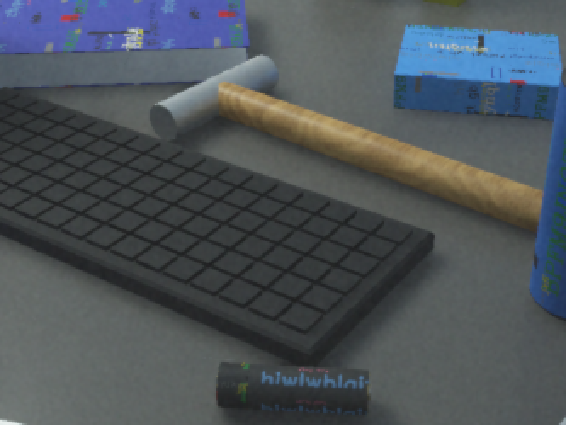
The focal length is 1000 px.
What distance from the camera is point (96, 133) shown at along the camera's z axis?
2.211 ft

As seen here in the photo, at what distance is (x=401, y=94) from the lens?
28.90 inches

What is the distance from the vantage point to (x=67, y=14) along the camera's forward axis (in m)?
0.828

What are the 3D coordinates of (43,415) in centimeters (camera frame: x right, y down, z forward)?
(-11.1, 9.4, 46.8)

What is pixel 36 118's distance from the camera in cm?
69.6

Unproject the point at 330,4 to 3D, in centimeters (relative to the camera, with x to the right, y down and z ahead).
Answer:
(4.5, -19.5, 93.1)

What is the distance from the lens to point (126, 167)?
0.640 meters

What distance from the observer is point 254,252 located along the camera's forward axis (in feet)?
1.806

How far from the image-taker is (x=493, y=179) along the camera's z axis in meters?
0.599

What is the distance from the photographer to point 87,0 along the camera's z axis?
85.6cm

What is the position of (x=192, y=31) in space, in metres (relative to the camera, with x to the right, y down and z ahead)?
(-0.071, -0.144, 0.795)

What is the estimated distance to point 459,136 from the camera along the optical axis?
2.302 ft
